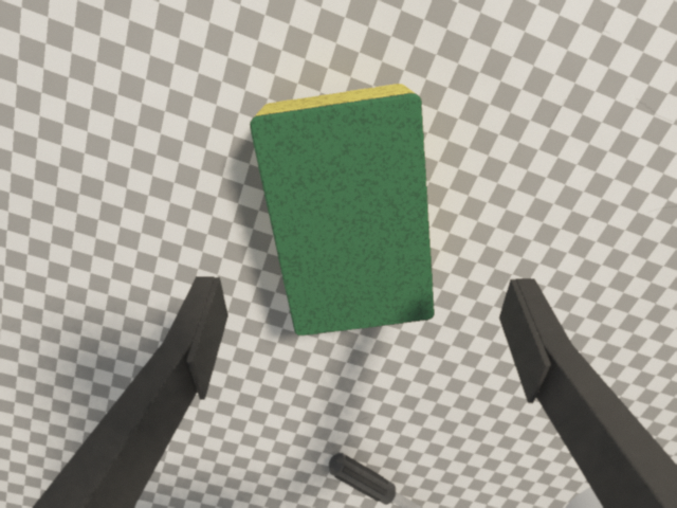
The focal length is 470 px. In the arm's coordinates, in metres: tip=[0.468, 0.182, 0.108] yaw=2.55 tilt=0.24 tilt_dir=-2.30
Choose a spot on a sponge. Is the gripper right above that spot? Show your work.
Sponge: pixel (348, 206)
Where the gripper would land: (357, 243)
Offset right in the image ≈ -0.004 m
Offset up in the image ≈ 0.017 m
Image right, in the arm's axes = (cos(yaw), sin(yaw)) = (cos(2.55), sin(2.55)) = (-0.830, 0.558)
Image up, in the arm's axes = (-sin(yaw), cos(yaw)) = (-0.558, -0.830)
Move = offset right × image right + offset up × image up = -0.004 × (-0.830, 0.558) + 0.017 × (-0.558, -0.830) = (-0.006, -0.016) m
Goal = tip + move = (0.468, 0.182) + (-0.006, -0.016) = (0.462, 0.166) m
Distance to move = √((-0.006)² + (-0.016)²) = 0.017 m
Lined up (within 0.02 m)? 0.017 < 0.02, so yes
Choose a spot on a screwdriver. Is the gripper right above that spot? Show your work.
Screwdriver: pixel (366, 481)
Where the gripper would land: (357, 243)
Offset right in the image ≈ 0.010 m
Offset up in the image ≈ -0.175 m
Image right, in the arm's axes = (cos(yaw), sin(yaw)) = (cos(2.55), sin(2.55)) = (-0.830, 0.558)
Image up, in the arm's axes = (-sin(yaw), cos(yaw)) = (-0.558, -0.830)
Move = offset right × image right + offset up × image up = 0.010 × (-0.830, 0.558) + (-0.175) × (-0.558, -0.830) = (0.089, 0.151) m
Goal = tip + move = (0.468, 0.182) + (0.089, 0.151) = (0.557, 0.333) m
Distance to move = √(0.089² + 0.151²) = 0.175 m
Lined up (within 0.02 m)? 0.175 ≥ 0.02, so no
